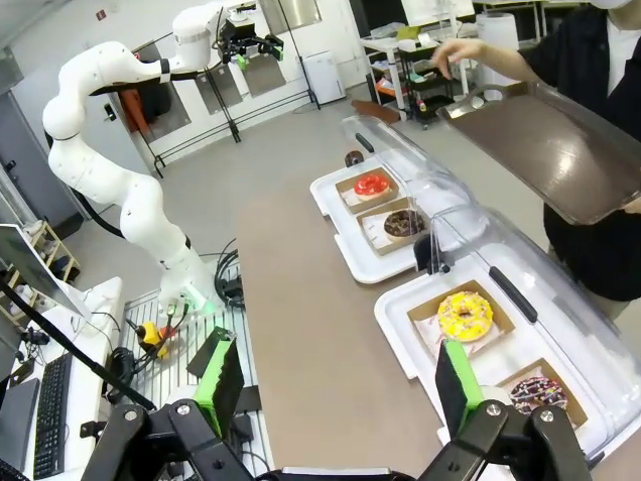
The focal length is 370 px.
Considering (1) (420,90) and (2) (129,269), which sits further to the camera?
(1) (420,90)

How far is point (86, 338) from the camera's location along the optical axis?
99.7 centimetres

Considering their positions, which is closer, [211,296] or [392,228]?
[392,228]

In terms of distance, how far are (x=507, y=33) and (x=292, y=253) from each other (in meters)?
3.03

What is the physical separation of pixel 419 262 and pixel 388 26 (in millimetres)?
3142

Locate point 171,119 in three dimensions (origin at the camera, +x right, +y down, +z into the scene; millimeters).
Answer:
(-1636, -1340, 3695)

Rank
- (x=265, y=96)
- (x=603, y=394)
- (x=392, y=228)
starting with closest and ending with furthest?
(x=603, y=394)
(x=392, y=228)
(x=265, y=96)

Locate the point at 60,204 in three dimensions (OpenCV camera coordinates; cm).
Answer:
(-295.6, -43.1, 346.1)

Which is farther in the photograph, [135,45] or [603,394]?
[135,45]

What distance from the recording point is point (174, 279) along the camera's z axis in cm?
98.0

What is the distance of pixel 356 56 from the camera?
3811mm

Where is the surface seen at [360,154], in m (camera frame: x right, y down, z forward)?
(0.115, -0.247, 1.041)

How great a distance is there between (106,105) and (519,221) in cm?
376.5

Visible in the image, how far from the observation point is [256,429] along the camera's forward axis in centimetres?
71.8

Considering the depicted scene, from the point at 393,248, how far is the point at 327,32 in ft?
11.85

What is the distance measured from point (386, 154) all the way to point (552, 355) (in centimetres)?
51.3

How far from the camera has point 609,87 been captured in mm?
378

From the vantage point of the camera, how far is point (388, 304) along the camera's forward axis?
661mm

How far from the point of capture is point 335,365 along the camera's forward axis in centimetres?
62.3

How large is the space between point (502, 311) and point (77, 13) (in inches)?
163.53

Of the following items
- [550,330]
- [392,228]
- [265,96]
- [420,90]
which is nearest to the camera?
[550,330]

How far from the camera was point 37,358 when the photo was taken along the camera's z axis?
100.6cm

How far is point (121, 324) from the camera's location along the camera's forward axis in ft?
3.65
